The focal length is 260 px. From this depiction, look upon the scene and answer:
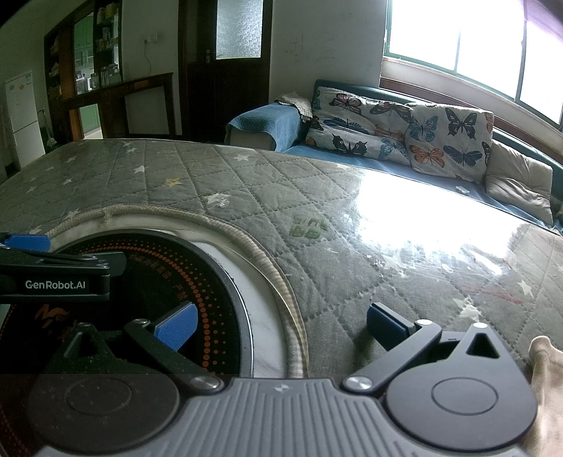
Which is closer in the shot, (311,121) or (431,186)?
(431,186)

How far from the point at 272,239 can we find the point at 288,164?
0.154 m

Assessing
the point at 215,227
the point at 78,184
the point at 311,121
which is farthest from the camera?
the point at 311,121

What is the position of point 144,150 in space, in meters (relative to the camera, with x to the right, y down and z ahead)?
(-0.227, -0.155, 0.372)

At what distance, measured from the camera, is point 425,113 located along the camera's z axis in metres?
1.159

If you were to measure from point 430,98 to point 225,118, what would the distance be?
1.633 metres

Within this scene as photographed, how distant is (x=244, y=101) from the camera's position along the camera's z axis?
1.860 meters

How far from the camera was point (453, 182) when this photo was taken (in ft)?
3.703

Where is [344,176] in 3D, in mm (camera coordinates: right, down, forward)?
(76, -82, 304)

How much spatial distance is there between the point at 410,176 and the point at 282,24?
1.319 meters

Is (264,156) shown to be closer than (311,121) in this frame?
Yes

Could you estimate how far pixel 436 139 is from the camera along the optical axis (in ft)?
3.834

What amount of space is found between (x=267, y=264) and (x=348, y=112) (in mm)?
1401

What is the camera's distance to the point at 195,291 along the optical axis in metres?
0.166

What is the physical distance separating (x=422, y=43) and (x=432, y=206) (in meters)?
2.185

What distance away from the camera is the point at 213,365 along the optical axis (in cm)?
12.6

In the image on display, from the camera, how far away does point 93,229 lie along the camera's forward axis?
0.696ft

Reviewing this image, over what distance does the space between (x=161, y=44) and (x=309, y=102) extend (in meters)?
1.479

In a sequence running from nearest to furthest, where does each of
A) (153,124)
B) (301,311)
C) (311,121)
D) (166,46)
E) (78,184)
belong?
(301,311) → (78,184) → (311,121) → (166,46) → (153,124)

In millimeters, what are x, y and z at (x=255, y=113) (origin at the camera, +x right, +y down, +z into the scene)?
(-115, -576, 1058)

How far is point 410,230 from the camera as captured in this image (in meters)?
0.223

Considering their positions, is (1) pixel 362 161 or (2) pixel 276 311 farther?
(1) pixel 362 161

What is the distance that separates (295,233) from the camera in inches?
8.33
